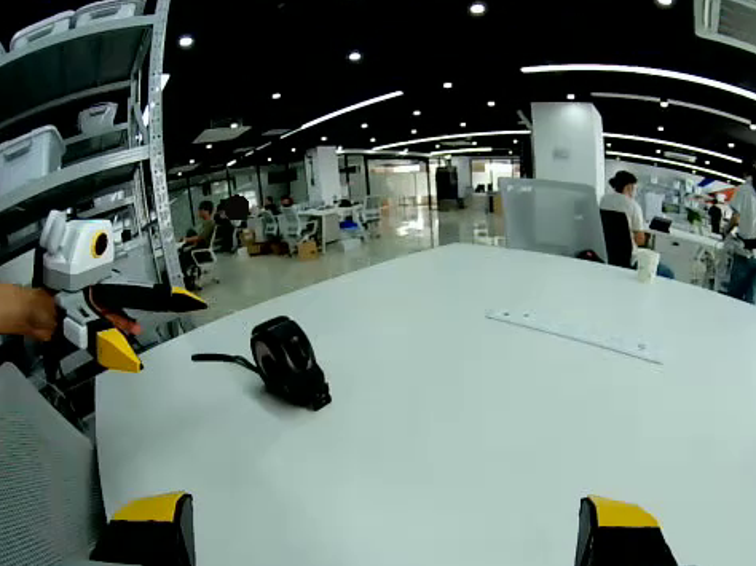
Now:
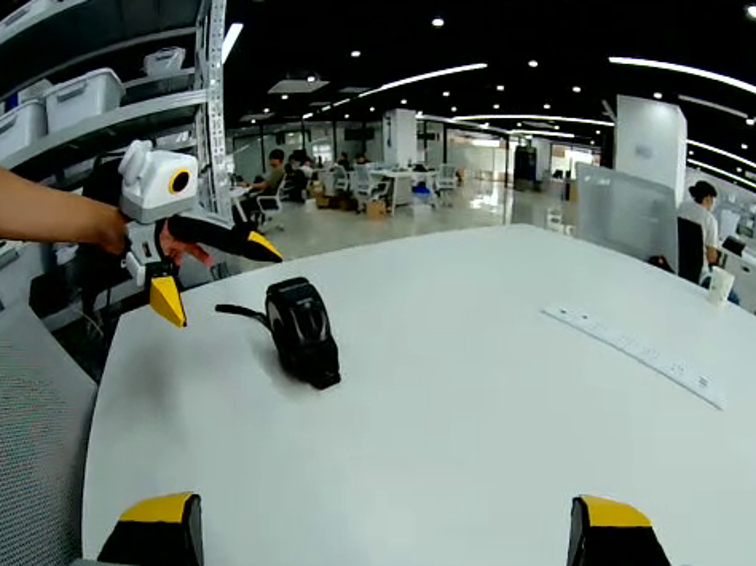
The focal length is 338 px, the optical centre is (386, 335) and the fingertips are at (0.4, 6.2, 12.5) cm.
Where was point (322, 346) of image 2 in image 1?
[310, 373]
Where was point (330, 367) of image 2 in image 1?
[320, 390]
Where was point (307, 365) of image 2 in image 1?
[299, 392]
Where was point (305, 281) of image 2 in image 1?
[286, 318]
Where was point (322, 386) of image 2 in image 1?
[316, 408]
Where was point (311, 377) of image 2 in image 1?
[305, 401]
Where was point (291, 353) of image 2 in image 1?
[283, 383]
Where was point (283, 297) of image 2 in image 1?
[272, 335]
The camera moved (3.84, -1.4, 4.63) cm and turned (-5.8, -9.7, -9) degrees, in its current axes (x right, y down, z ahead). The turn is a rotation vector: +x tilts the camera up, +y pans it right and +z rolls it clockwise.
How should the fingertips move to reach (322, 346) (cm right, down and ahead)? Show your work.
In image 1: (310, 373)
Lens distortion: small
Corrected for the turn = (310, 373) rotated by (5.8, 9.7, 9) degrees = (366, 331)
Disparity in x = 366 - 322 = 44 px
Pixels from centre = 366 - 386 = -20 px
Depth = (focal length · move right - pixels from centre · move ahead) / disparity = (338 · 3.84 - (-20) · 4.63) / 44 = (1297.92 - (-92.6)) / 44 = 1390.52 / 44 = 31.6 cm
Right of the camera = (x - centre x) · depth / focal length = (322 - 386) · 31.6 / 338 = -6.0 cm
Down from the camera = (y - centre y) · depth / focal length = (346 - 335) · 31.6 / 338 = 1.0 cm
Offset = (right, down, depth) - fingertips = (-6.0, 1.0, 31.6) - (0.4, 6.2, 12.5) = (-6.4, -5.2, 19.1) cm
Would closing now pinch that exact spot? no
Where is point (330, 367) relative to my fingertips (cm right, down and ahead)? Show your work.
In image 1: (320, 390)
Lens distortion: small
Corrected for the turn = (320, 390) rotated by (5.8, 9.7, 9) degrees = (373, 348)
Disparity in x = 373 - 330 = 43 px
Pixels from centre = 373 - 386 = -13 px
Depth = (focal length · move right - pixels from centre · move ahead) / disparity = (338 · 3.84 - (-13) · 4.63) / 43 = (1297.92 - (-60.19)) / 43 = 1358.11 / 43 = 31.6 cm
Right of the camera ≈ -5.4 cm
Down from the camera ≈ 3.0 cm
Offset = (right, down, depth) - fingertips = (-5.4, 3.0, 31.6) - (0.4, 6.2, 12.5) = (-5.8, -3.2, 19.1) cm
Would closing now pinch that exact spot? no
